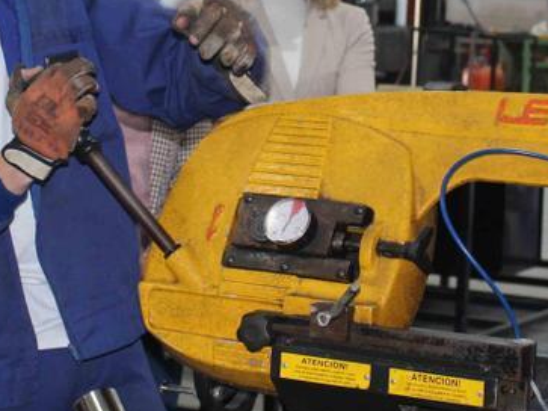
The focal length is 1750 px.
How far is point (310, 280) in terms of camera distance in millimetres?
1735

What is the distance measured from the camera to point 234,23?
6.05 feet

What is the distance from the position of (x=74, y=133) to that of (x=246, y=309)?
0.25 metres

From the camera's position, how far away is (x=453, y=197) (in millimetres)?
4554

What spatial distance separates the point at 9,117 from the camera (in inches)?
75.3

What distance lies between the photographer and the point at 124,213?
1.98m

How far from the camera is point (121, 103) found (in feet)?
6.99

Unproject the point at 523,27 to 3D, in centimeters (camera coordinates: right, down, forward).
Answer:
(188, -134, 1320)

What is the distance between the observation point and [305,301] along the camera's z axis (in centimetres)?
172

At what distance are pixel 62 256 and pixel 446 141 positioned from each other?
43 centimetres

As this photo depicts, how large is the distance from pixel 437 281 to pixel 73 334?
4.43m

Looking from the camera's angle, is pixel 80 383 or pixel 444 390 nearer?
pixel 444 390

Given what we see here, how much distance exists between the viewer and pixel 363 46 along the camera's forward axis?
11.8 ft

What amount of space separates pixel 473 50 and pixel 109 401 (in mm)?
8578

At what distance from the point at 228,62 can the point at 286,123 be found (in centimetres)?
9

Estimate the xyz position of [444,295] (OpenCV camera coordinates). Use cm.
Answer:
(51, 27, 531)

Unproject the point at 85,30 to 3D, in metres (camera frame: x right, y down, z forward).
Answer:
(-0.22, -0.20, 1.98)

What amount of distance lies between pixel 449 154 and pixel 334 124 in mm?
125

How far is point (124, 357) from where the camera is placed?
200cm
